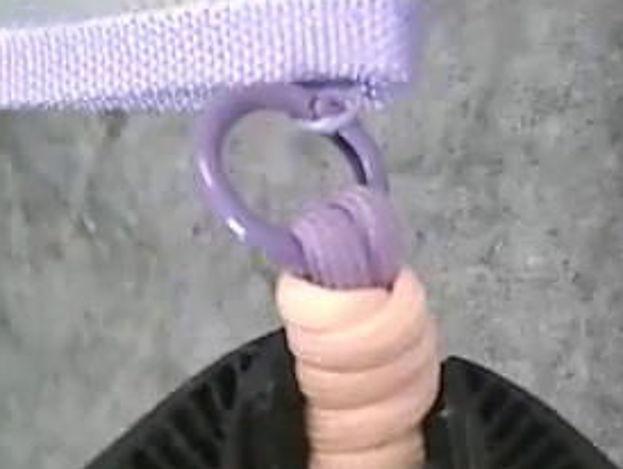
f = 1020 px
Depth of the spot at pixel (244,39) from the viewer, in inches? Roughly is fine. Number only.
5
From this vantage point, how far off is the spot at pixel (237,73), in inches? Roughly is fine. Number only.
5
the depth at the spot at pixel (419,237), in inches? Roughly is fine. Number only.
9
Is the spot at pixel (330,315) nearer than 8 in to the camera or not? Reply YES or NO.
YES
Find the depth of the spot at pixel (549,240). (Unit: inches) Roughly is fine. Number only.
8
